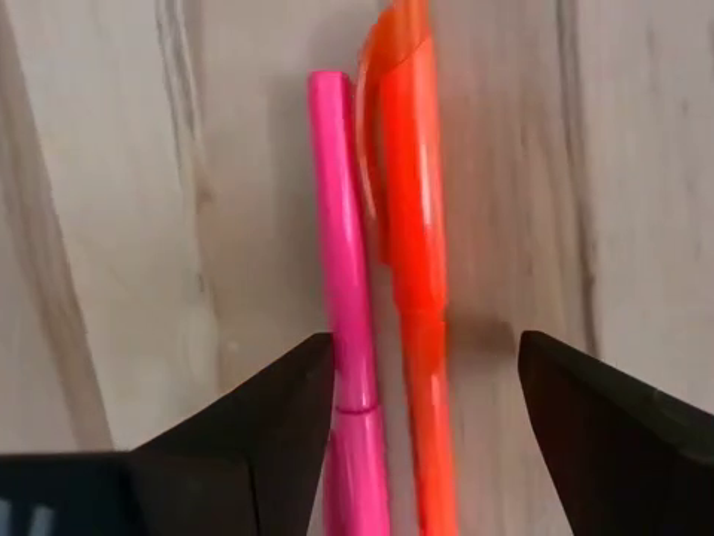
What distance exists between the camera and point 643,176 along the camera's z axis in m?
0.10

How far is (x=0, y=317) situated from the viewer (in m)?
0.14

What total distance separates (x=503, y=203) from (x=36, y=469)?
9.2cm

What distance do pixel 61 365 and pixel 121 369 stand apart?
19mm

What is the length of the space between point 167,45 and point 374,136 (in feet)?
0.18

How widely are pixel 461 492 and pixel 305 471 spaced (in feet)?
0.18

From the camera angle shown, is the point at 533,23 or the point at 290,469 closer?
the point at 290,469

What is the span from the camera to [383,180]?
0.333 ft

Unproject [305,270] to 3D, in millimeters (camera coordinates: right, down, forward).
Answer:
(-12, 1, 117)

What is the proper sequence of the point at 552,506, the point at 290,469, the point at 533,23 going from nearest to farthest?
the point at 290,469, the point at 533,23, the point at 552,506

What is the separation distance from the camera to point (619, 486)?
67mm

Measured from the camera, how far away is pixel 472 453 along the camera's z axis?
0.12m

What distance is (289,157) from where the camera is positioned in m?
0.11

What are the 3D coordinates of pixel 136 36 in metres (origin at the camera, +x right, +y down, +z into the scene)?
(-0.050, -0.053, 0.114)

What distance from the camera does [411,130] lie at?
9.4cm

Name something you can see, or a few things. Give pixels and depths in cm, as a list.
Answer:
- orange-red marker (408, 194): 9.6 cm
- pink marker (345, 224): 10.2 cm

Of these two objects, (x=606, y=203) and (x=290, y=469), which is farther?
(x=606, y=203)

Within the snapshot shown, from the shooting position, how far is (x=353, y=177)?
0.10 m
